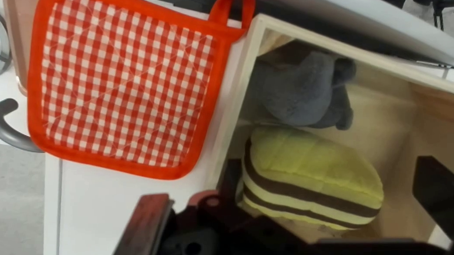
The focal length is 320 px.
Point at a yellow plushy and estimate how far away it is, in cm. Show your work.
Location: (314, 176)
Edges: (304, 221), (321, 138)
Size in pixels = √((321 − 304)² + (221 − 138)²) = 85 px
True size ≈ 4.9 cm
Distance from the camera = focal length × true size / size in pixels = 320 × 4.9 / 85 = 18.4 cm
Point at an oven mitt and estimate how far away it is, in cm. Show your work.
Location: (125, 81)
Edges: (29, 66), (220, 85)
Size in pixels = √((220 − 29)² + (85 − 66)²) = 192 px
True size ≈ 10.9 cm
Distance from the camera = focal length × true size / size in pixels = 320 × 10.9 / 192 = 18.2 cm
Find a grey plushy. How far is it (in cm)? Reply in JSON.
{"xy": [298, 88], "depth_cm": 15.4}
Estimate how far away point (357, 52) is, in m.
0.148
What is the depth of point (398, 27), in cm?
16.0
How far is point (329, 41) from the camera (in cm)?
14.4
